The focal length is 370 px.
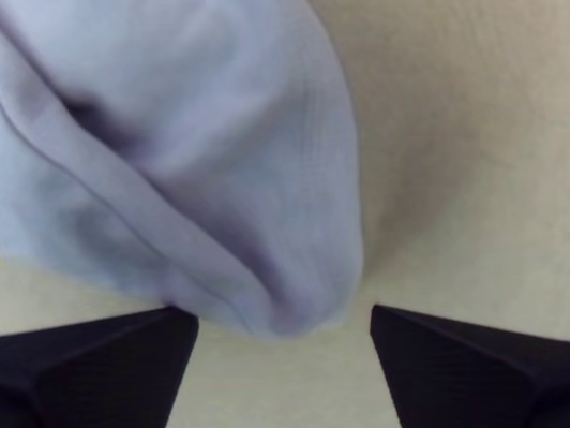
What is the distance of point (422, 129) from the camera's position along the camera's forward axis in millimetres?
109

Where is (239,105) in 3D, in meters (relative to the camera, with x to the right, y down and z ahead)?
(-0.012, -0.028, 0.092)

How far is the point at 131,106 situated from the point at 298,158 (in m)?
0.047

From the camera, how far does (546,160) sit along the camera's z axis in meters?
0.123

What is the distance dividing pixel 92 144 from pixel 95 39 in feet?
0.091

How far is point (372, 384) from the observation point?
0.516 ft

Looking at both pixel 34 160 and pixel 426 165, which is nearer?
pixel 34 160

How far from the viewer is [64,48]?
0.078 metres

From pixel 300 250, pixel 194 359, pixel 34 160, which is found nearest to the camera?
pixel 34 160

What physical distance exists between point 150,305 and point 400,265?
8.8 cm

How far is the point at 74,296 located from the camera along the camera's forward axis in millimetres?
111

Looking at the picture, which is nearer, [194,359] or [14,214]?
[14,214]

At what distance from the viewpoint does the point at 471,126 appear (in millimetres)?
111

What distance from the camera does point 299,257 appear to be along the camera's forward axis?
11.0 centimetres

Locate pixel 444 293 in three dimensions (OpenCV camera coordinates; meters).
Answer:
(0.066, 0.032, 0.140)

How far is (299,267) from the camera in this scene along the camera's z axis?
111mm

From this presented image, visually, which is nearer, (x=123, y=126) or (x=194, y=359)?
(x=123, y=126)

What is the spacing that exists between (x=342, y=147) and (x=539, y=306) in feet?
0.496

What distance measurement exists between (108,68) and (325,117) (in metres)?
0.060

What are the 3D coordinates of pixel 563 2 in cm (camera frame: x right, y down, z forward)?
(10.8, -8.2, 9.5)

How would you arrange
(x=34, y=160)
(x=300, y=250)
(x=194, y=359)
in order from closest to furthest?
(x=34, y=160)
(x=300, y=250)
(x=194, y=359)

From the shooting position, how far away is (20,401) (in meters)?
0.037

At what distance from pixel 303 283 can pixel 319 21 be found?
0.077 m
